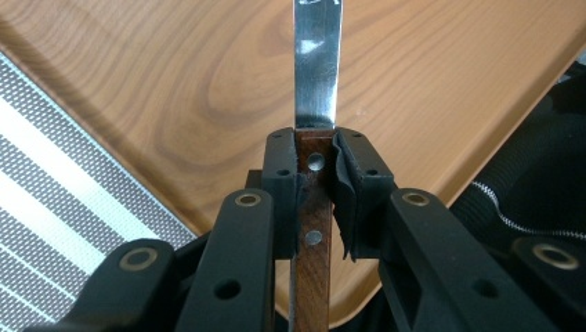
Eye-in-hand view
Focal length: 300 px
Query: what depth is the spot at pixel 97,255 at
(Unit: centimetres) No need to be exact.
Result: 14 cm
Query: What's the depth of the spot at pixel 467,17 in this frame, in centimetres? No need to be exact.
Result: 21 cm
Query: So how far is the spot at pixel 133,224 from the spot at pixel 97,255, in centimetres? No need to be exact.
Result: 2 cm
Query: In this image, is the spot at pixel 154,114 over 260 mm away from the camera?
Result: no
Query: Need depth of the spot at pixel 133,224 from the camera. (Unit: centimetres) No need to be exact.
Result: 15 cm
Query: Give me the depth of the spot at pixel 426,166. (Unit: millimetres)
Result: 203 mm
